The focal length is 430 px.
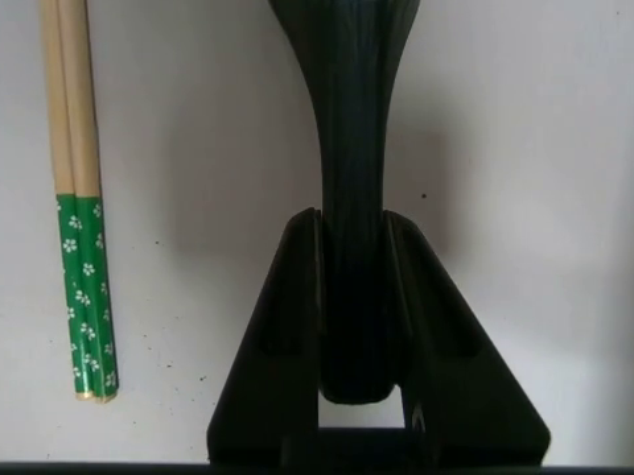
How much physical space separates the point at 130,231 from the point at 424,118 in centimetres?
11.4

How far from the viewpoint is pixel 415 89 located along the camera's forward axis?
142 mm

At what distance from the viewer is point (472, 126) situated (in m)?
0.144

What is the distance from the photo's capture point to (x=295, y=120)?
146 millimetres

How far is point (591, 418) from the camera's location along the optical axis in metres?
0.171

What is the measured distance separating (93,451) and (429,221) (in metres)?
0.164

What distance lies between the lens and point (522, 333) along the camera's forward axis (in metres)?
0.164

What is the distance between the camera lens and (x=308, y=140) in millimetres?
148

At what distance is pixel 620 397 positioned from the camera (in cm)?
16.7

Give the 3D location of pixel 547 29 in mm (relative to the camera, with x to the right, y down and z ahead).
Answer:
(74, -67, 136)

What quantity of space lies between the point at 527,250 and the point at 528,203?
0.017 metres

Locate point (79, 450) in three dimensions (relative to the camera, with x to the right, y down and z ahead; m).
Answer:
(-0.097, 0.088, 0.176)

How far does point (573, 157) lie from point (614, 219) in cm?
2.9

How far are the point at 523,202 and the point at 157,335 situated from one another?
0.146 meters

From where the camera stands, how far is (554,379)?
0.168 meters

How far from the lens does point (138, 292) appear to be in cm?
16.5

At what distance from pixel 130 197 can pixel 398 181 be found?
98 millimetres

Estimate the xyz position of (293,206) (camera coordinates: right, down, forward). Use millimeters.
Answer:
(-8, -11, 155)
